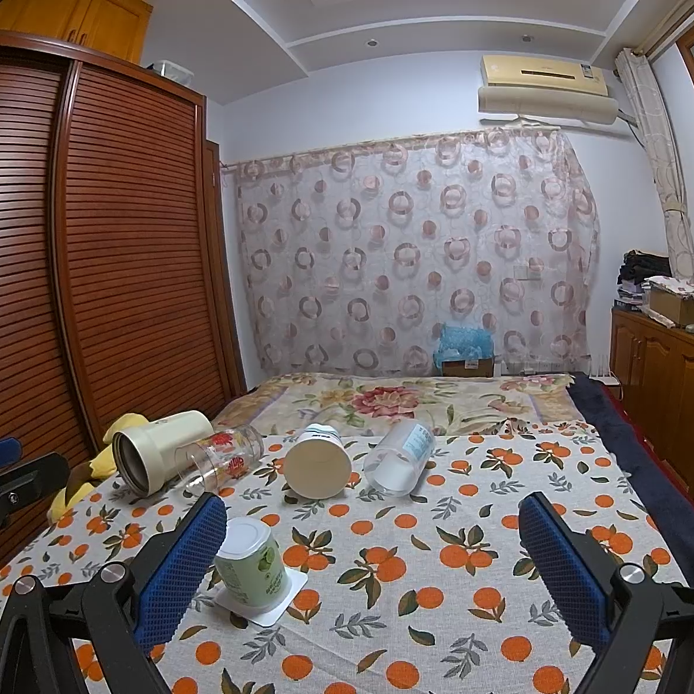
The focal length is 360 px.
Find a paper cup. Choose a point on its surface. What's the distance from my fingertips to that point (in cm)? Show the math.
Where the fingertips would meet: pixel (376, 496), depth ≈ 12.9 cm
Paper cup: pixel (317, 465), depth ≈ 36.9 cm
Ahead = object depth - fingertip depth = 36.9 - 12.9 = 24.0 cm
Right of the fingertips ≈ -5.9 cm
Down from the fingertips ≈ 3.5 cm
Distance = √(ahead² + right² + down²) = √(24.0² + (-5.9)² + 3.5²) = 25.0 cm
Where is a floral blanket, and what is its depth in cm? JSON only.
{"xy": [352, 404], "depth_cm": 138.1}
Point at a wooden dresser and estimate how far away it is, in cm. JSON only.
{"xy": [666, 369], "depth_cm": 128.3}
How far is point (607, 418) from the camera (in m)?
1.017
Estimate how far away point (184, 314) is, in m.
1.214
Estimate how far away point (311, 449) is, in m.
0.365
